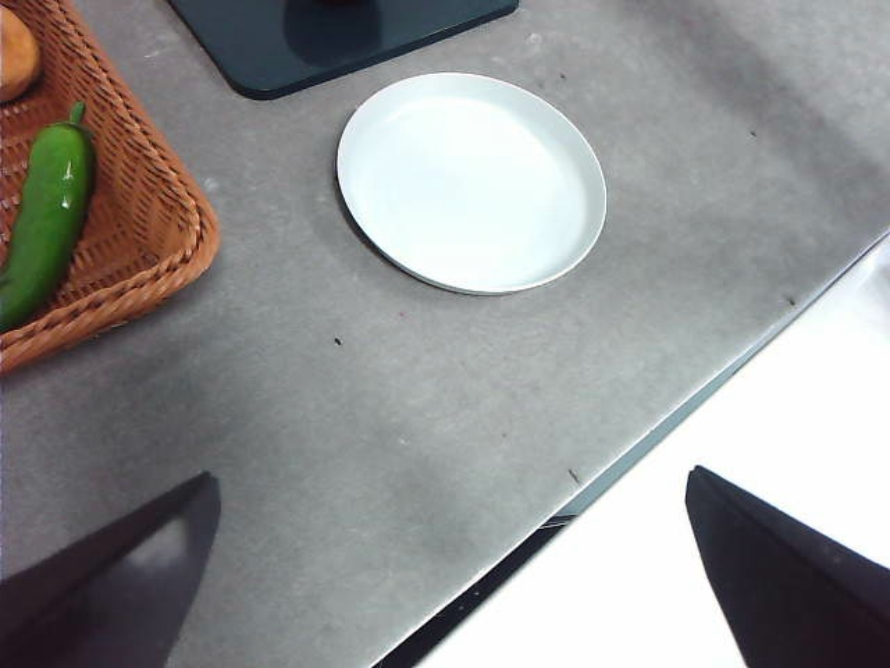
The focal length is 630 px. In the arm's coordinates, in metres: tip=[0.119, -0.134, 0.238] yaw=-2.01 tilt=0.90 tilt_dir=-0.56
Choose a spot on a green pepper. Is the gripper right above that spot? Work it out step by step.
Green pepper: at (57, 188)
Where the gripper would land: (387, 623)
Gap right in the picture ≈ -0.191 m
Gap up in the picture ≈ 0.205 m
Picture right, in the arm's axes = (cos(yaw), sin(yaw)) = (cos(-2.01), sin(-2.01)) = (-0.425, -0.905)
Picture up, in the arm's axes = (-sin(yaw), cos(yaw)) = (0.905, -0.425)
Move = gap right × picture right + gap up × picture up = -0.191 × (-0.425, -0.905) + 0.205 × (0.905, -0.425) = (0.267, 0.086) m
New position = tip + move = (0.119, -0.134) + (0.267, 0.086) = (0.386, -0.048) m
Length of the move = √(0.267² + 0.086²) = 0.281 m
Lined up (within 0.02 m)? 0.281 ≥ 0.02, so no
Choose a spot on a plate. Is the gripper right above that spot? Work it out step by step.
Plate: at (470, 181)
Where the gripper would land: (387, 623)
Gap right in the picture ≈ 0.042 m
Gap up in the picture ≈ 0.280 m
Picture right, in the arm's axes = (cos(yaw), sin(yaw)) = (cos(-2.01), sin(-2.01)) = (-0.425, -0.905)
Picture up, in the arm's axes = (-sin(yaw), cos(yaw)) = (0.905, -0.425)
Move = gap right × picture right + gap up × picture up = 0.042 × (-0.425, -0.905) + 0.280 × (0.905, -0.425) = (0.236, -0.157) m
New position = tip + move = (0.119, -0.134) + (0.236, -0.157) = (0.355, -0.291) m
Length of the move = √(0.236² + (-0.157)²) = 0.283 m
Lined up (within 0.02 m)? 0.283 ≥ 0.02, so no
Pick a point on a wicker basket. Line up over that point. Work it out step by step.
Wicker basket: at (149, 240)
Where the gripper would land: (387, 623)
Gap right in the picture ≈ -0.147 m
Gap up in the picture ≈ 0.193 m
Picture right, in the arm's axes = (cos(yaw), sin(yaw)) = (cos(-2.01), sin(-2.01)) = (-0.425, -0.905)
Picture up, in the arm's axes = (-sin(yaw), cos(yaw)) = (0.905, -0.425)
Move = gap right × picture right + gap up × picture up = -0.147 × (-0.425, -0.905) + 0.193 × (0.905, -0.425) = (0.237, 0.051) m
New position = tip + move = (0.119, -0.134) + (0.237, 0.051) = (0.356, -0.083) m
Length of the move = √(0.237² + 0.051²) = 0.242 m
Already lined up (within 0.02 m)? 0.242 ≥ 0.02, so no
